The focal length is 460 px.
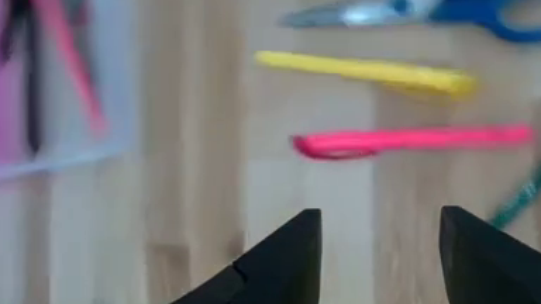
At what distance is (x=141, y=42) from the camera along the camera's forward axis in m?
0.349

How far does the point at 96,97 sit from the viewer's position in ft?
1.189

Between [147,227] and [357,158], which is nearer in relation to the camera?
[357,158]

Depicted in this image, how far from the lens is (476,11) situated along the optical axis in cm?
23.4

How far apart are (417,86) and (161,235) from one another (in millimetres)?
207

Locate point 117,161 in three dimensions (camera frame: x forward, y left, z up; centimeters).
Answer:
(35.8, 11.1, -0.7)

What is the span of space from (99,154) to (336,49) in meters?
0.196

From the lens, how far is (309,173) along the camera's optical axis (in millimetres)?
287

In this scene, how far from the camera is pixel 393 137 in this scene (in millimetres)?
256

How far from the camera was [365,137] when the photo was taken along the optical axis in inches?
10.36

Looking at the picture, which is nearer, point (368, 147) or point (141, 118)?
point (368, 147)

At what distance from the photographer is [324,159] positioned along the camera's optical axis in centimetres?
28.1

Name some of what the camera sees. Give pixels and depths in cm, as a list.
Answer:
- yellow marker [367, 73]: 26.3 cm
- small green marker [529, 187]: 22.6 cm
- pink marker [409, 142]: 25.2 cm

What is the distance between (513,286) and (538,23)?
21.3cm

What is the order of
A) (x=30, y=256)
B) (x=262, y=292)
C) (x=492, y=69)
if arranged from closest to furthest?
1. (x=262, y=292)
2. (x=492, y=69)
3. (x=30, y=256)

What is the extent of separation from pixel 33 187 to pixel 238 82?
204mm

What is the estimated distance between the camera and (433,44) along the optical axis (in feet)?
0.826

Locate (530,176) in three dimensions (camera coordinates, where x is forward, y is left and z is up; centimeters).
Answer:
(22.7, -13.9, -1.3)
